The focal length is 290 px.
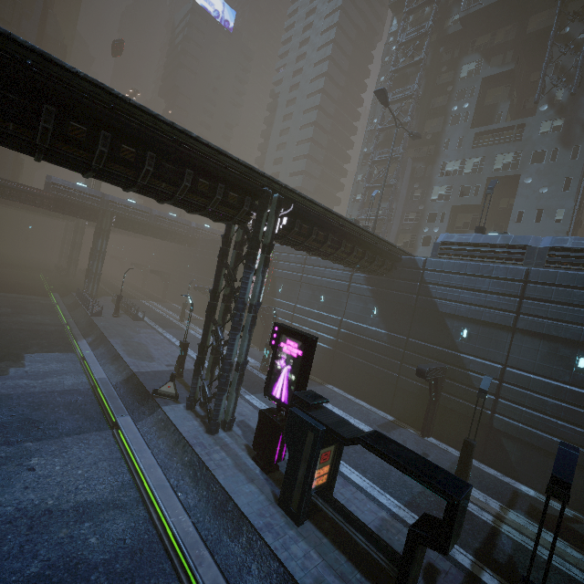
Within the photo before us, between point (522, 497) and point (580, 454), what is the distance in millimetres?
3586

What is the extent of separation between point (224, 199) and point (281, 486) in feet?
36.9

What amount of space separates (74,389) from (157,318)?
19216 millimetres

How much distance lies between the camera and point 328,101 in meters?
54.1

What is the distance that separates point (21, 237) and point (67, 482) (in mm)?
92843

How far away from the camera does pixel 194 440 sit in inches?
526

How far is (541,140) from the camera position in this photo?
2909 centimetres

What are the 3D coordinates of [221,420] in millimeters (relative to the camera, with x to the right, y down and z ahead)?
(-3449, 6253, 14242)

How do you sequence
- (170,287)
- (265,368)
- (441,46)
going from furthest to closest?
1. (170,287)
2. (441,46)
3. (265,368)

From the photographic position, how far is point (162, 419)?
14969mm

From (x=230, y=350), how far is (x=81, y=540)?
777cm

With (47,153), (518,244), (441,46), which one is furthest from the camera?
(441,46)

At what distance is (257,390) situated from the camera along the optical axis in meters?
20.9

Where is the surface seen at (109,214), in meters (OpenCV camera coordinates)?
(-25.92, -10.93, 41.38)

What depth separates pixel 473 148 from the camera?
33969 millimetres

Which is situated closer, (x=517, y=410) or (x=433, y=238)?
(x=517, y=410)

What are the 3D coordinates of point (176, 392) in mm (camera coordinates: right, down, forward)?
(-6628, 5789, 16766)

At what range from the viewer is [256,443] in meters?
12.8

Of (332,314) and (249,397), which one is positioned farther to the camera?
(332,314)

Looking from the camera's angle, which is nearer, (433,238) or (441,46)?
(433,238)

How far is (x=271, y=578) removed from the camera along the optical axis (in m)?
8.41

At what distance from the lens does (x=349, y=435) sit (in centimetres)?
959

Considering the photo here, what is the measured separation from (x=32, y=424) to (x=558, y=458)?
19581mm
